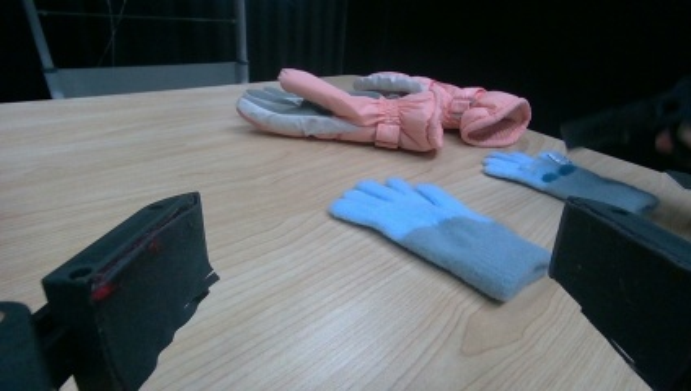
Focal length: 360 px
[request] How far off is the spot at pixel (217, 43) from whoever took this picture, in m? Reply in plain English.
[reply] It's 1.599m away.
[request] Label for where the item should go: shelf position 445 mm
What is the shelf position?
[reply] The shelf position is 445 mm.
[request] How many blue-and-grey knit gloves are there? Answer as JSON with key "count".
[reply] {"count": 2}
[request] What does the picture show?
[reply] A robot gripper's dark jaws are over a wooden table holding a pair of thick pink-and-grey gloves and a pair of blue-and-grey knit gloves.
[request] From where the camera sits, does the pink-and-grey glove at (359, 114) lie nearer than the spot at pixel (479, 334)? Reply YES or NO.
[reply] NO
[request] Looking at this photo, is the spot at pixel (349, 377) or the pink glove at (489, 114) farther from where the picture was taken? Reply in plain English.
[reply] the pink glove at (489, 114)
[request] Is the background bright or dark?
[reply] The background is mostly dark.
